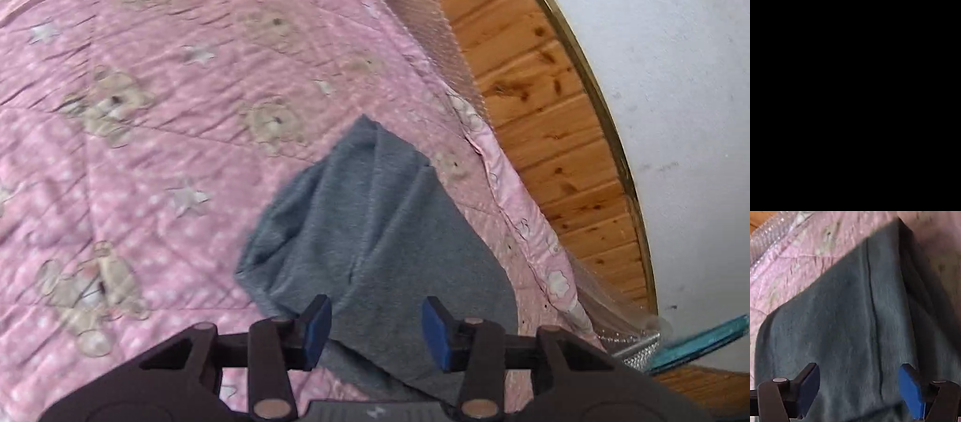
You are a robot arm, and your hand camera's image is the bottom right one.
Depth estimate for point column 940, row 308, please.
0.207 m

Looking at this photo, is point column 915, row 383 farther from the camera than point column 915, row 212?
no

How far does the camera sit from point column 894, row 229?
0.246 m

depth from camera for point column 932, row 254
0.256 m

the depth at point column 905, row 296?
0.206 m

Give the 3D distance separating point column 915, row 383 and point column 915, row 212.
0.257 m

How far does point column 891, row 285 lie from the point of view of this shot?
0.213 m

